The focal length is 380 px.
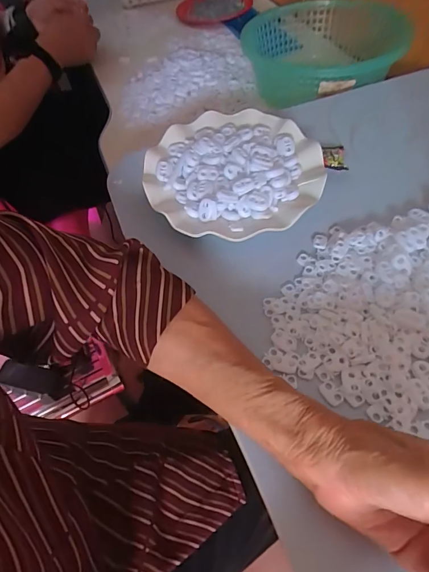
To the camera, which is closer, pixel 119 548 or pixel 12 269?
pixel 12 269

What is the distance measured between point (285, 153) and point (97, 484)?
380mm

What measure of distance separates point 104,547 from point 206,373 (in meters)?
0.219

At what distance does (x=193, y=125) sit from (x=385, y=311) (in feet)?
0.938

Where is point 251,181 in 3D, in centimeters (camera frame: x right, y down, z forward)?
(3.5, -10.2, 36.8)

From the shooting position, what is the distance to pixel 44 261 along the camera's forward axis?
0.255 m

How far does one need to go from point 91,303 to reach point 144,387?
848 mm

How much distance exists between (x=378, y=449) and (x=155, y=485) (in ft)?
0.895

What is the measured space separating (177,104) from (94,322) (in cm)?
45.9

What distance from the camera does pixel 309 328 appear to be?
1.011ft

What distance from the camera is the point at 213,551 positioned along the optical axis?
1.286ft

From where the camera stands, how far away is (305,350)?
0.980 feet

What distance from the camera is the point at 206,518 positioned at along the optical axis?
0.399m

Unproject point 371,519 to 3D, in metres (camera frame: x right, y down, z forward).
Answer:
(0.088, 0.131, 0.214)

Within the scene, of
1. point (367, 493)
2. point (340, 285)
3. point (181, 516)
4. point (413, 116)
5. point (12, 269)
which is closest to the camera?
point (367, 493)

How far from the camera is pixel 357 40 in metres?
0.595

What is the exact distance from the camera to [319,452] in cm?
21.3

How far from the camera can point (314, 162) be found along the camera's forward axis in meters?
0.389

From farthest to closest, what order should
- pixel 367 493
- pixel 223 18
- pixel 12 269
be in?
1. pixel 223 18
2. pixel 12 269
3. pixel 367 493

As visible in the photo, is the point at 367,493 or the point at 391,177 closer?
the point at 367,493

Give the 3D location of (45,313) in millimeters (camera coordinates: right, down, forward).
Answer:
(-120, 20, 271)

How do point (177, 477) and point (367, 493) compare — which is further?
point (177, 477)

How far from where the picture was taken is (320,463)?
0.698 ft
